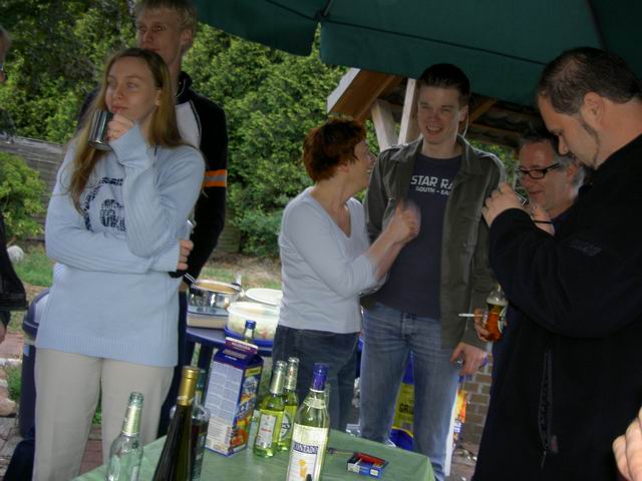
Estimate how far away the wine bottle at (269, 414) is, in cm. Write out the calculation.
Opposite edges: (279, 360), (263, 457)
Real size ~ 24.3 cm
Size in pixels = sqrt((279 - 263)**2 + (457 - 360)**2) = 98 px
Focal length ~ 720 px
Distance from the camera = focal length * real size / size in pixels = 720 * 24.3 / 98 = 178.5 cm
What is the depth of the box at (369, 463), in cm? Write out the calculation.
Opposite edges: (348, 459), (383, 470)
Real size ~ 9.2 cm
Size in pixels = sqrt((383 - 348)**2 + (470 - 459)**2) = 37 px
Distance from the camera = focal length * real size / size in pixels = 720 * 9.2 / 37 = 179.0 cm
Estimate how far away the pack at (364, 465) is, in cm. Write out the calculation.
Opposite edges: (348, 459), (383, 471)
Real size ~ 9.2 cm
Size in pixels = sqrt((383 - 348)**2 + (471 - 459)**2) = 37 px
Distance from the camera = focal length * real size / size in pixels = 720 * 9.2 / 37 = 179.0 cm
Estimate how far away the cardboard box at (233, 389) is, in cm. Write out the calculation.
Opposite edges: (240, 341), (218, 453)
Real size ~ 28.3 cm
Size in pixels = sqrt((240 - 218)**2 + (453 - 341)**2) = 114 px
Distance from the camera = focal length * real size / size in pixels = 720 * 28.3 / 114 = 178.7 cm
